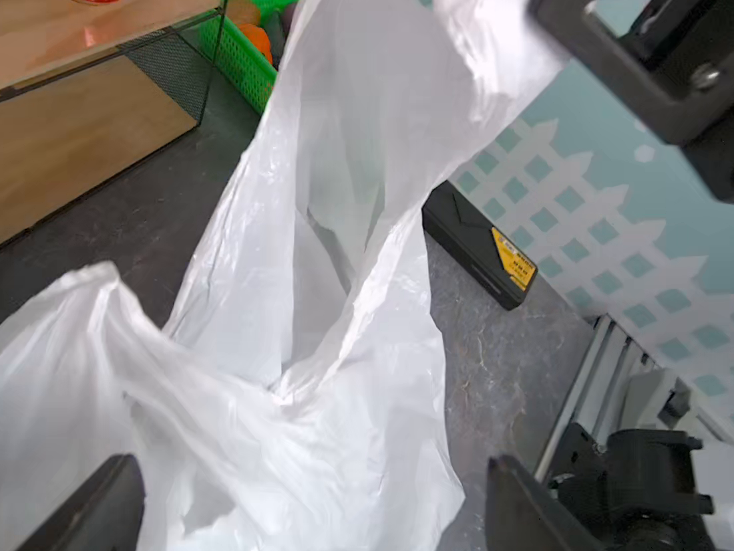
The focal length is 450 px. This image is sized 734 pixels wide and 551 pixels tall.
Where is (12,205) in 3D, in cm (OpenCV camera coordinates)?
(-33.1, -6.0, 37.4)

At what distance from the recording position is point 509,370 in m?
0.59

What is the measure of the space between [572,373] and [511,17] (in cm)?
58.6

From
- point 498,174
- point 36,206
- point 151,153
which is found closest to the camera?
point 36,206

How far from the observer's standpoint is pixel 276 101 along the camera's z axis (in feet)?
0.62

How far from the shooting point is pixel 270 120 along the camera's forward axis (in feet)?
0.63

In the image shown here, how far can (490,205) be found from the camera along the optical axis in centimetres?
76.4

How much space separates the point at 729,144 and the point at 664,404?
55.4 cm

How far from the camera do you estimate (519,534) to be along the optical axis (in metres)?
0.09

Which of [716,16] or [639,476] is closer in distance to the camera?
[716,16]

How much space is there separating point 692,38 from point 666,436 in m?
0.38

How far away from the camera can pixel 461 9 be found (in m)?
0.13

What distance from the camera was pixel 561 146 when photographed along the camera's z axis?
656mm

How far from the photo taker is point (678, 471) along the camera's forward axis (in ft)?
1.39

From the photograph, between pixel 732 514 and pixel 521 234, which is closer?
pixel 732 514

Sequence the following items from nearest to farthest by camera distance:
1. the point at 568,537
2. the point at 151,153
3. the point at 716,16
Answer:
1. the point at 568,537
2. the point at 716,16
3. the point at 151,153

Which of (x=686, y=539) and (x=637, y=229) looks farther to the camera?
(x=637, y=229)

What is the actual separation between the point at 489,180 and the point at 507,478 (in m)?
0.70

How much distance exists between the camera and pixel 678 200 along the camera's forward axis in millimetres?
612

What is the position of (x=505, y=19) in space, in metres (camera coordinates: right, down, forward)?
(0.042, -0.074, 0.138)

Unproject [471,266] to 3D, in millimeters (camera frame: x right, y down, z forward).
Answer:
(138, -15, 636)

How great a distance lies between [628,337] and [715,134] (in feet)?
2.10

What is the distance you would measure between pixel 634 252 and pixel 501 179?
20.1cm
